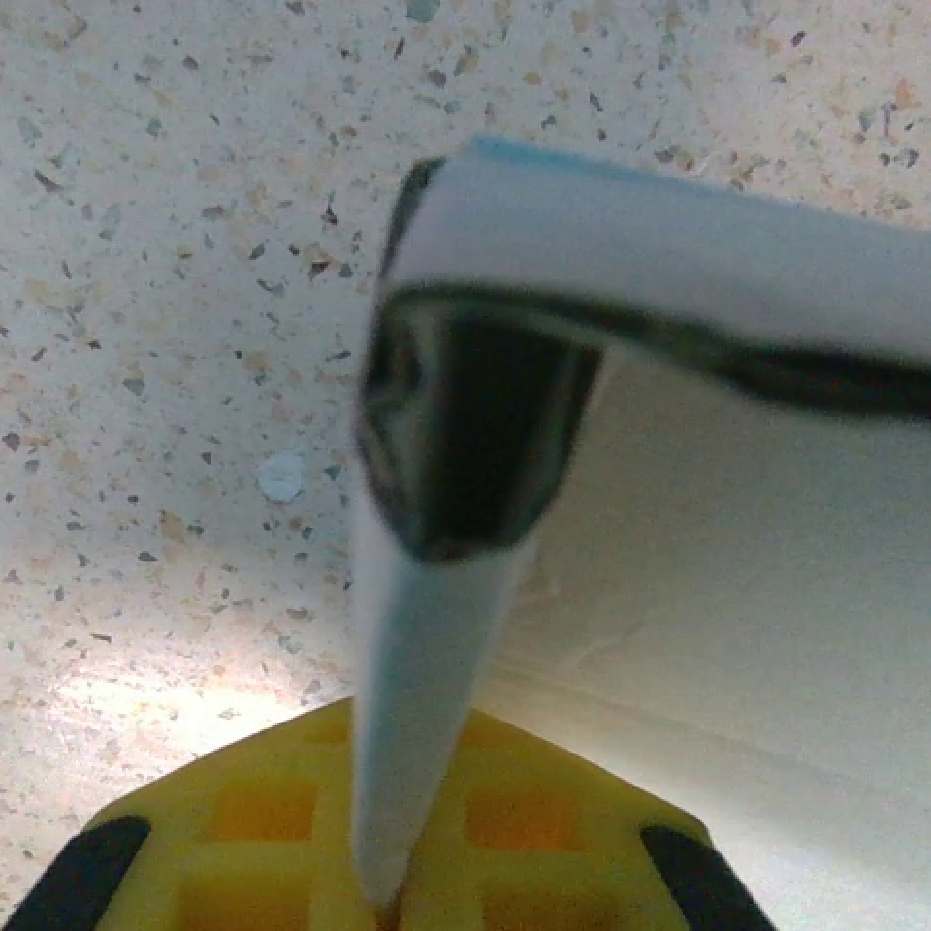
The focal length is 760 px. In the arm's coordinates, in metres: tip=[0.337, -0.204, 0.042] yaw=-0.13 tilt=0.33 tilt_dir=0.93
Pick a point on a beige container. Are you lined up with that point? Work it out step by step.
Beige container: at (759, 619)
Spot straight below the gripper: (362, 639)
Offset right in the image ≈ 0.061 m
Offset up in the image ≈ 0.005 m
Image right, in the arm's axes = (cos(yaw), sin(yaw)) = (cos(-0.13), sin(-0.13)) = (0.992, -0.130)
Image up, in the arm's axes = (-sin(yaw), cos(yaw)) = (0.130, 0.992)
Move = offset right * image right + offset up * image up = 0.061 * (0.992, -0.130) + 0.005 * (0.130, 0.992) = (0.061, -0.003) m
New position = tip + move = (0.337, -0.204) + (0.061, -0.003) = (0.398, -0.207) m
Distance to move = sqrt(0.061^2 + (-0.003)^2) = 0.061 m
Lined up (within 0.02 m)? 0.061 >= 0.02, so no
